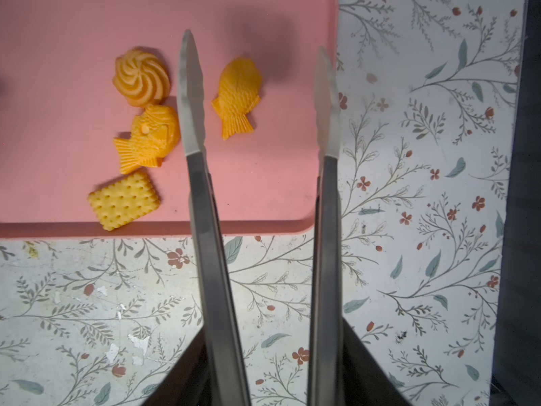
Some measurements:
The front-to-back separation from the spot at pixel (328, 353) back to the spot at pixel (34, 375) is 14.0 centimetres.
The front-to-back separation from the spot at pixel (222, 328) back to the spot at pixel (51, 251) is 13.3 centimetres.
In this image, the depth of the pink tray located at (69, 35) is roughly 17.9 centimetres.
